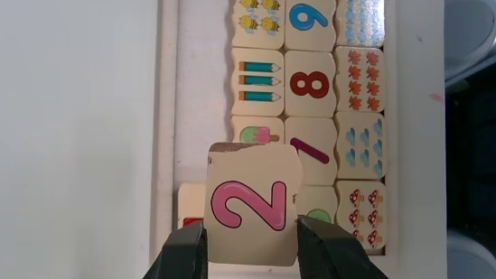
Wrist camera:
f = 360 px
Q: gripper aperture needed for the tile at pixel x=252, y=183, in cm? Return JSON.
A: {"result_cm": 2.4}
